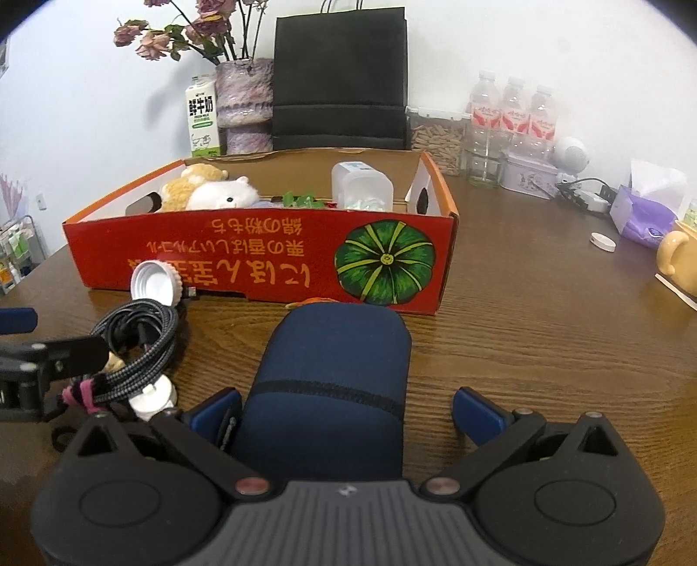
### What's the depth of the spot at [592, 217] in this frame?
44.4 centimeters

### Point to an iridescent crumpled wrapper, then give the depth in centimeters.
not found

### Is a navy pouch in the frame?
yes

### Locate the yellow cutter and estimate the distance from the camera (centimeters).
no yellow cutter visible

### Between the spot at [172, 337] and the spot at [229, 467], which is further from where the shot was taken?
the spot at [172, 337]

